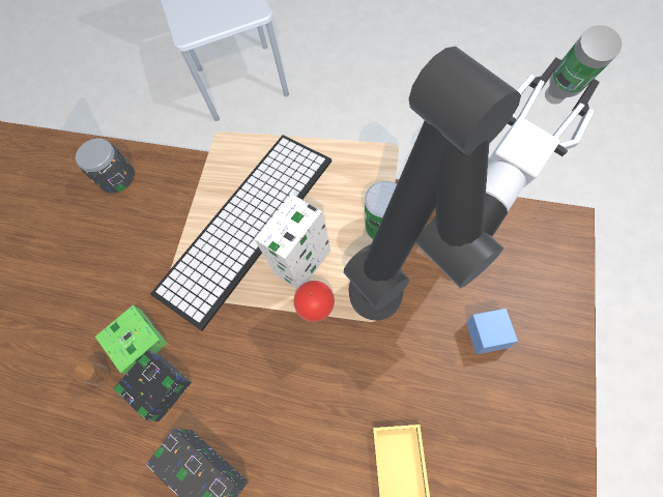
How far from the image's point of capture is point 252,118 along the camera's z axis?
7.169 feet

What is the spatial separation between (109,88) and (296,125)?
1.107 meters

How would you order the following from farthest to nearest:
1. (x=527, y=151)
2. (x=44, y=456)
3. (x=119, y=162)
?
(x=119, y=162), (x=44, y=456), (x=527, y=151)

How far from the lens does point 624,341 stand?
5.214ft

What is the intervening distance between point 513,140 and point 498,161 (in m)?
0.031

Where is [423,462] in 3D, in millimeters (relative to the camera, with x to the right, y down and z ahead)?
(140, 326, 654)

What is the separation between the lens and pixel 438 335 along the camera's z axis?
751mm

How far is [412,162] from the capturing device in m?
0.488

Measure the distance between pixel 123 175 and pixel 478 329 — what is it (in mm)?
768

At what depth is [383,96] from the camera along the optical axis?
216.8 cm

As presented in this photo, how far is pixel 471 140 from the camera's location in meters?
0.415

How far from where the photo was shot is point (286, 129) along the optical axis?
213.5 cm

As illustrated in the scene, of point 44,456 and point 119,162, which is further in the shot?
point 119,162

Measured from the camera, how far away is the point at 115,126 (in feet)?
7.360

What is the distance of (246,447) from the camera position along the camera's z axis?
70.4cm

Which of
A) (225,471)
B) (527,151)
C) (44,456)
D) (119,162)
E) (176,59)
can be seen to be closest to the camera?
(527,151)

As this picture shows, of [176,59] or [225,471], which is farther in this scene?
[176,59]

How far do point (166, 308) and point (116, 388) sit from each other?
165 mm

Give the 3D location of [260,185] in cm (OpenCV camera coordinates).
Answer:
(-14.7, -13.0, 89.1)

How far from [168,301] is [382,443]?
45.9 centimetres

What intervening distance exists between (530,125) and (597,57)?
107mm

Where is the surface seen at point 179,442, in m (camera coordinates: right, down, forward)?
(-0.229, 0.293, 0.647)
